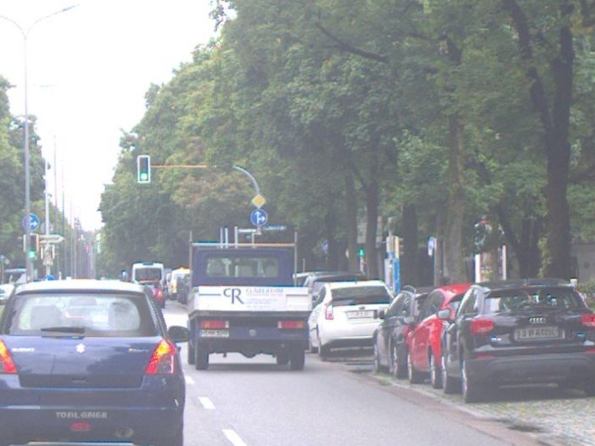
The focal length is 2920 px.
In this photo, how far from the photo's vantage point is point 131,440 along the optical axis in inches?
913

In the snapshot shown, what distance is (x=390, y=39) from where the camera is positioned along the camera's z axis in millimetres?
60812

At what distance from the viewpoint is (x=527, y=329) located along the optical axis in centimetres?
3637

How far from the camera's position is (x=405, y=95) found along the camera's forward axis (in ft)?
221

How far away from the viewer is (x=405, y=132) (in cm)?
6737

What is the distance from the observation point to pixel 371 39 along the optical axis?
60651 mm

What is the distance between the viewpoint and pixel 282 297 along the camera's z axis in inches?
1931
